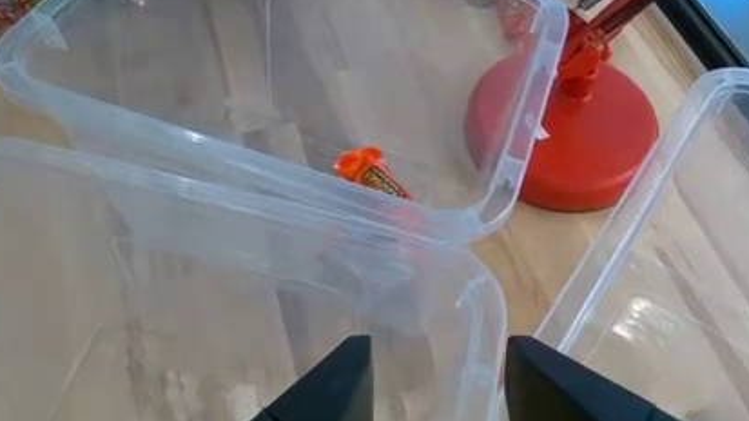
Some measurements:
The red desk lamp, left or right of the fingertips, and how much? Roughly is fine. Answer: Right 0.15 m
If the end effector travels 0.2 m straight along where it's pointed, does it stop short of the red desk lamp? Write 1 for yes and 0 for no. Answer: 1
